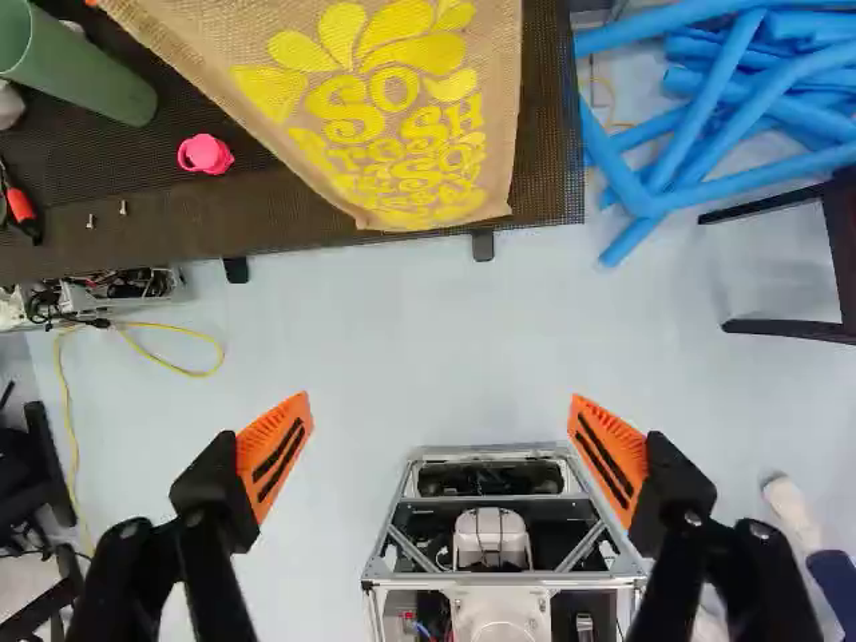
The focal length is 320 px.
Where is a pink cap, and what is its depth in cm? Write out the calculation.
Pixel: (205, 154)
Edges: (205, 134), (205, 174)
Size in the image = 174 - 134 = 40 px
True size ≈ 5.3 cm
Depth = focal length × true size / size in the image = 320 × 5.3 / 40 = 42.4 cm
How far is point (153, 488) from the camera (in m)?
1.31
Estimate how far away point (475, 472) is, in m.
1.03
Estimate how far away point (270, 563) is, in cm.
128.7
